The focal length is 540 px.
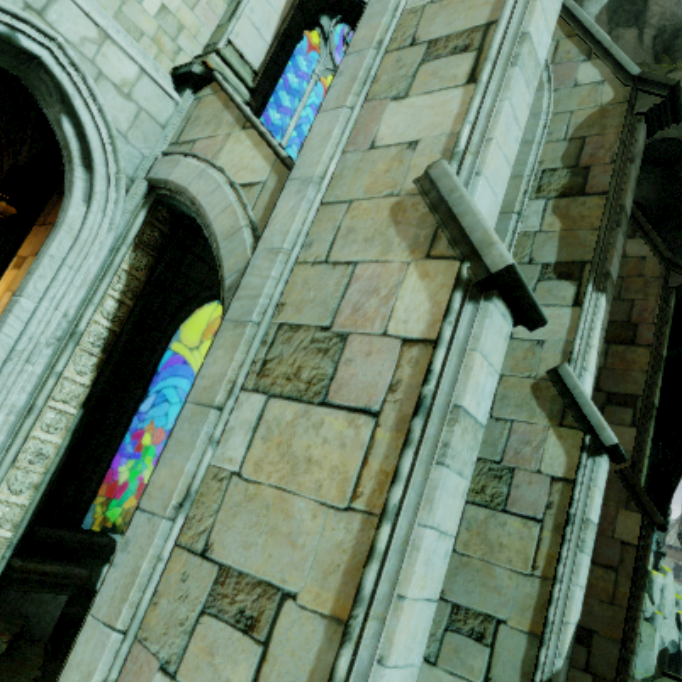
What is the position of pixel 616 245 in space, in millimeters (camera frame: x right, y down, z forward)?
(4383, -1519, 8169)

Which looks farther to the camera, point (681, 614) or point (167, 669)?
point (681, 614)

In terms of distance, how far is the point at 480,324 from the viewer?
3884mm

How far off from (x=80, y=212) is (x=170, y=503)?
15.6 ft

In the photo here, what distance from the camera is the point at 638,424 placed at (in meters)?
11.9

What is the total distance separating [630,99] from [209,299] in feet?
26.3

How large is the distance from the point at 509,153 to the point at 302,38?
765 cm

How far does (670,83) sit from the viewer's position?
28.2 ft

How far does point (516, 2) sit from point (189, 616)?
6.09m

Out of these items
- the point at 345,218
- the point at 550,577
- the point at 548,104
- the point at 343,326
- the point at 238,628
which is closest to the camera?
the point at 238,628

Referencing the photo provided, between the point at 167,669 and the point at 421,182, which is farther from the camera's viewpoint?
the point at 421,182

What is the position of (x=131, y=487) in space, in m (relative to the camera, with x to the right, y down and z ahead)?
(-4.40, 3.16, 12.20)

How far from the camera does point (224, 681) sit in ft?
12.0

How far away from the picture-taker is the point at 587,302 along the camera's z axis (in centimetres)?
780

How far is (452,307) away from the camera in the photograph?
386 centimetres

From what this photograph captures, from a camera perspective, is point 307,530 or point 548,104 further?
point 548,104

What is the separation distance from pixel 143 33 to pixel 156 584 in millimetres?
7605

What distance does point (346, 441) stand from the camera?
13.0ft

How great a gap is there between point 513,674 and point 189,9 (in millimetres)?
10483

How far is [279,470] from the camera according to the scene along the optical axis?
4.21 metres

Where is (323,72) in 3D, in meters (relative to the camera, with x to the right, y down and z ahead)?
(-0.30, -5.54, 11.45)

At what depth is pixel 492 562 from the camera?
7010 millimetres

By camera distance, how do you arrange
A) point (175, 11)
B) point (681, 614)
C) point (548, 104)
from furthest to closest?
point (681, 614) > point (548, 104) > point (175, 11)
